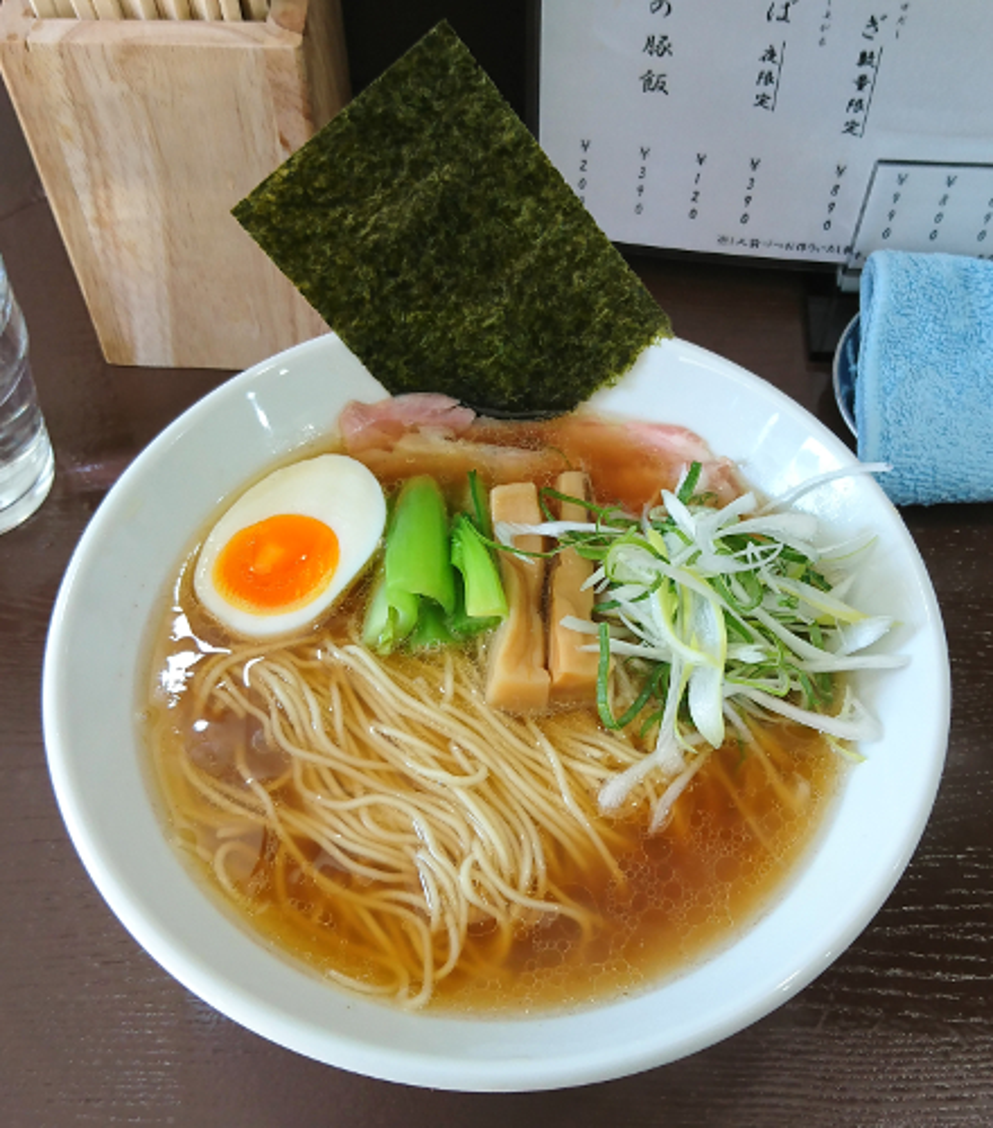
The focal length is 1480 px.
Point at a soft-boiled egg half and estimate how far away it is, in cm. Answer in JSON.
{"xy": [292, 547], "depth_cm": 37.5}
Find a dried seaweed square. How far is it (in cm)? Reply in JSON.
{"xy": [452, 244], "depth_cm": 36.5}
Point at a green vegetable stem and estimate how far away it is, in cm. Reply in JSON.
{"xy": [432, 574], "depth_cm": 36.3}
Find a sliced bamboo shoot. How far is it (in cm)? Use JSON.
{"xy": [572, 603], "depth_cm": 36.1}
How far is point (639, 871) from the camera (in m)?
0.340
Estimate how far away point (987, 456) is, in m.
0.388
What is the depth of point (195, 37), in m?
0.352
